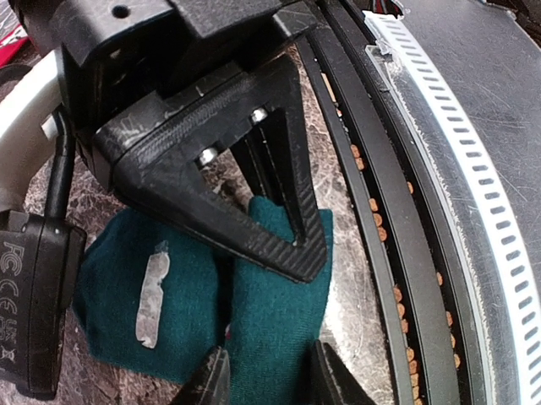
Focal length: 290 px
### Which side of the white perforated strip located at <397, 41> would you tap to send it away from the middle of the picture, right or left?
left

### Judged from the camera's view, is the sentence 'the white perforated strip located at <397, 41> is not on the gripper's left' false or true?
true

